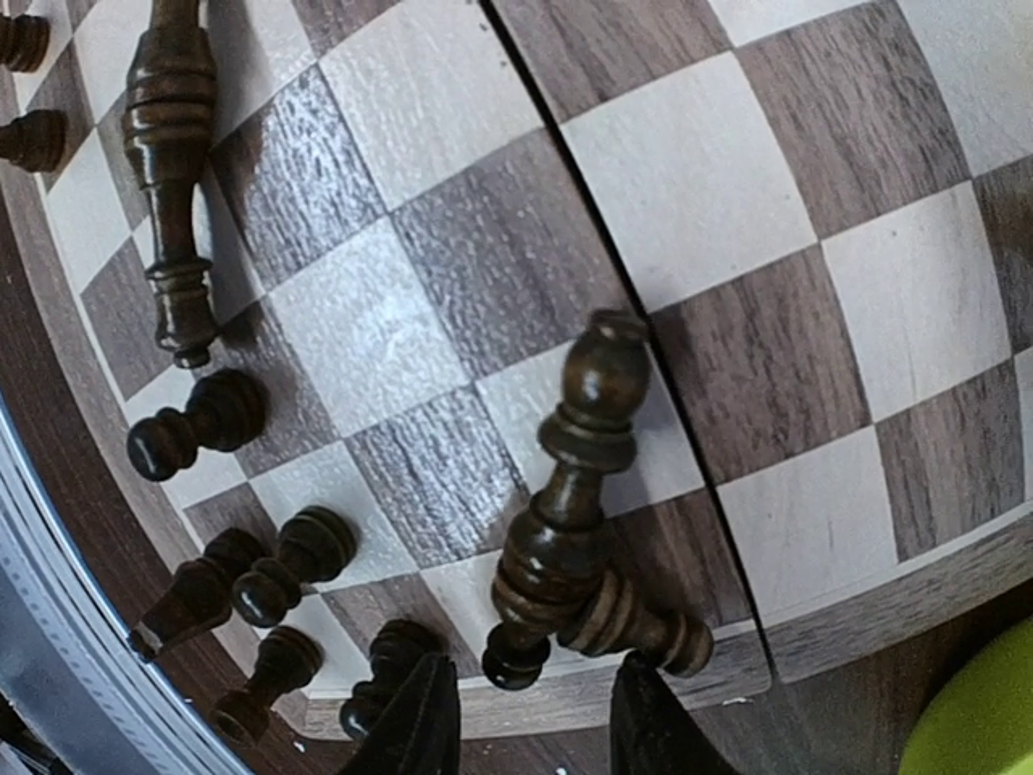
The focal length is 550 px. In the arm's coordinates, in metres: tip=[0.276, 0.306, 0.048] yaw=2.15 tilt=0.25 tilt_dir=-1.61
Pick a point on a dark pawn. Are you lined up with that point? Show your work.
Dark pawn: pixel (223, 418)
Spot straight below the gripper: (533, 677)
Gap right in the picture: about -0.059 m
Gap up in the picture: about 0.047 m
Picture right, in the arm's axes = (cos(yaw), sin(yaw)) = (cos(2.15), sin(2.15)) = (-0.547, 0.837)
Picture up, in the arm's axes = (-sin(yaw), cos(yaw)) = (-0.837, -0.547)
Move = gap right * picture right + gap up * picture up = -0.059 * (-0.547, 0.837) + 0.047 * (-0.837, -0.547) = (-0.007, -0.075) m
Goal = tip + move = (0.276, 0.306) + (-0.007, -0.075) = (0.269, 0.231) m
Length of the move = sqrt((-0.007)^2 + (-0.075)^2) = 0.075 m
Lined up (within 0.02 m)? 0.075 >= 0.02, so no
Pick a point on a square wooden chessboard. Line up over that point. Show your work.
Square wooden chessboard: pixel (794, 178)
Spot straight below the gripper: (533, 677)
Gap right in the picture: about 0.038 m
Gap up in the picture: about 0.087 m
Picture right, in the arm's axes = (cos(yaw), sin(yaw)) = (cos(2.15), sin(2.15)) = (-0.547, 0.837)
Picture up, in the arm's axes = (-sin(yaw), cos(yaw)) = (-0.837, -0.547)
Move = gap right * picture right + gap up * picture up = 0.038 * (-0.547, 0.837) + 0.087 * (-0.837, -0.547) = (-0.094, -0.016) m
Goal = tip + move = (0.276, 0.306) + (-0.094, -0.016) = (0.182, 0.290) m
Length of the move = sqrt((-0.094)^2 + (-0.016)^2) = 0.095 m
Lined up before moving (within 0.02 m)? 0.095 >= 0.02, so no
